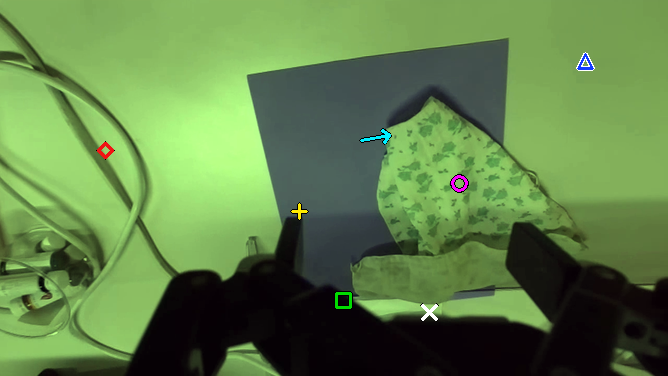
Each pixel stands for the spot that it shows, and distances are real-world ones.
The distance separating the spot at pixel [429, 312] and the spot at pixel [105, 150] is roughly 0.452m.
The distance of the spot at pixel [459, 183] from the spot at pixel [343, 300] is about 0.353m.
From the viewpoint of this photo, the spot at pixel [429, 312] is 0.531m away.
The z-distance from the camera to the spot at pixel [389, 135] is 0.389m.
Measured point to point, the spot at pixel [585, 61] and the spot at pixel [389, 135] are 0.205m apart.
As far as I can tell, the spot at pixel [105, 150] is 0.422m from the camera.
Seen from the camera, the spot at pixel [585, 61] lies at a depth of 0.378m.
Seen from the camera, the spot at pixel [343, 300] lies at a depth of 0.094m.
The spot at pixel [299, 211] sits 0.458m from the camera.
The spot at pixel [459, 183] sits 0.420m from the camera.
